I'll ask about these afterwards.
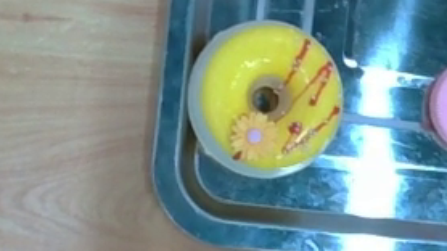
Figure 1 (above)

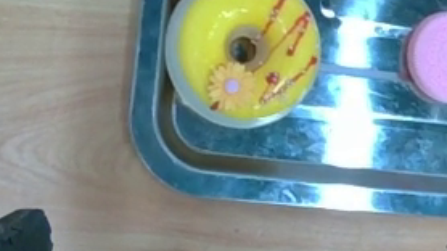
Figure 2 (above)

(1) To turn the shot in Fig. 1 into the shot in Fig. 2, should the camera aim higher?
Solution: no
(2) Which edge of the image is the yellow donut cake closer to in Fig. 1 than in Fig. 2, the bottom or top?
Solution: bottom
